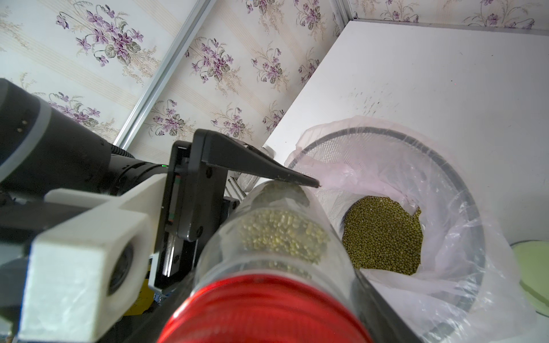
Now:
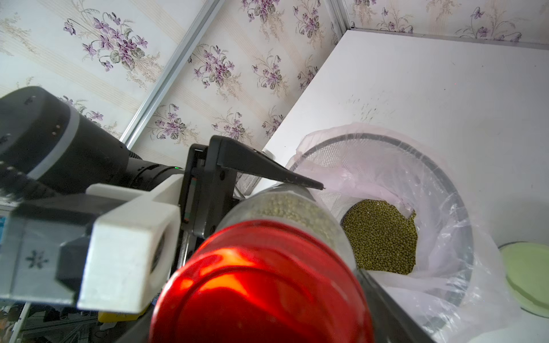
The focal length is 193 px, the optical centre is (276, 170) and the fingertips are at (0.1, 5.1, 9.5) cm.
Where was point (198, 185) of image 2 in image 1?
[182, 184]
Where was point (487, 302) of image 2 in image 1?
[500, 308]
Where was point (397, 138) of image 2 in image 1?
[402, 132]
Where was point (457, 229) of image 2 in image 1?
[467, 229]
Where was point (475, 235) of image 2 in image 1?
[487, 235]
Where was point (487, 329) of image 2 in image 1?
[500, 337]
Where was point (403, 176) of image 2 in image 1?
[408, 172]
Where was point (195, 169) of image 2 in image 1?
[179, 167]
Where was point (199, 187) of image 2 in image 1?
[183, 186]
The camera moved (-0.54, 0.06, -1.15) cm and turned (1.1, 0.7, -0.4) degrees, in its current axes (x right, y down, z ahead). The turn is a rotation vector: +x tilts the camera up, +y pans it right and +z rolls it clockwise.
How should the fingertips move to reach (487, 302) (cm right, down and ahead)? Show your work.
In image 1: (500, 308)
Lens distortion: small
Without the rotation = (500, 308) rotated by (-1.1, -0.7, 0.4) degrees = (497, 313)
Parallax in y = 313 - 302 = 11 px
Pixels from centre = 313 - 170 = 143 px
Depth = (focal length × move down - pixels from centre × move ahead) / parallax = (193 × 0.06 - 143 × (-1.15)) / 11 = (11.58 - (-164.45)) / 11 = 176.03 / 11 = 16.0 cm
Right of the camera ≈ 17.6 cm
Down from the camera ≈ 10.3 cm
From the fingertips = (right, down, depth) - fingertips = (17.6, 10.3, 16.0) - (0.1, 5.1, 9.5) = (17.5, 5.2, 6.5) cm
Would closing now pinch that exact spot? no
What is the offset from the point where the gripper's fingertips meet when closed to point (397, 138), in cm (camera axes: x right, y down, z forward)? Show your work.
In image 1: (402, 132)
Lens distortion: small
Without the rotation = (402, 132) rotated by (-1.1, -0.7, 0.4) degrees = (398, 137)
Parallax in x = 398 - 397 = 1 px, too small to triangulate
Depth ≈ 23.3 cm
Right of the camera ≈ 14.6 cm
Down from the camera ≈ -3.6 cm
From the fingertips = (right, down, depth) - fingertips = (14.6, -3.6, 23.3) - (0.1, 5.1, 9.5) = (14.5, -8.7, 13.8) cm
Would closing now pinch that exact spot? no
